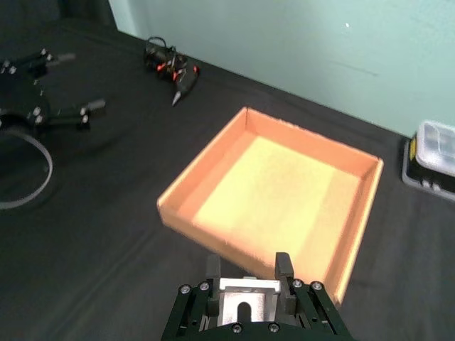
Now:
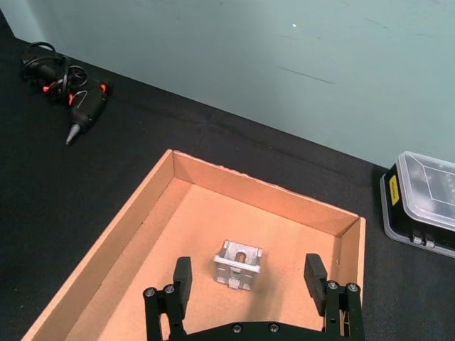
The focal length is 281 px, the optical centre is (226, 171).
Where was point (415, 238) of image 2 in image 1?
[424, 183]
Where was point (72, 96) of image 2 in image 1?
[175, 74]
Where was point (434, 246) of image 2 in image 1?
[439, 190]
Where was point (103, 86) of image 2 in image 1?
[195, 68]
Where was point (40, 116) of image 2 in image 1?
[153, 87]
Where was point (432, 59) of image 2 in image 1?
out of view
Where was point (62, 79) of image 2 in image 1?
[171, 61]
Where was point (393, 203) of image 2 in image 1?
[411, 158]
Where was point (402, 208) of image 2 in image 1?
[415, 158]
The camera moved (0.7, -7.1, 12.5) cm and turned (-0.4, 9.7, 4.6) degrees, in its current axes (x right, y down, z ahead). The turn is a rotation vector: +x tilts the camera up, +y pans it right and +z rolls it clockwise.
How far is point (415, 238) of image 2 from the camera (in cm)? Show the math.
Match in image 1: (424, 183)
Lens distortion: small
With the camera's turn undone = (424, 183) rotated by (0.4, -9.7, -4.6) degrees = (360, 167)
Parallax in y = 167 − 238 = -71 px
Pixels from centre = 167 − 171 = -4 px
Depth = (focal length × move down − pixels from centre × move ahead) ÷ parallax = (281 × (-7.1) − (-4) × 12.5) ÷ (-71) = (-1995.1 − (-50)) ÷ (-71) = -1945.1 ÷ (-71) = 27.4 cm
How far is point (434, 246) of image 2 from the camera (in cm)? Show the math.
Match in image 1: (439, 190)
Lens distortion: small
With the camera's turn undone = (439, 190) rotated by (0.4, -9.7, -4.6) degrees = (373, 173)
Parallax in y = 173 − 246 = -73 px
Pixels from centre = 173 − 171 = 2 px
Depth = (focal length × move down − pixels from centre × move ahead) ÷ parallax = (281 × (-7.1) − 2 × 12.5) ÷ (-73) = (-1995.1 − 25) ÷ (-73) = -2020.1 ÷ (-73) = 27.7 cm
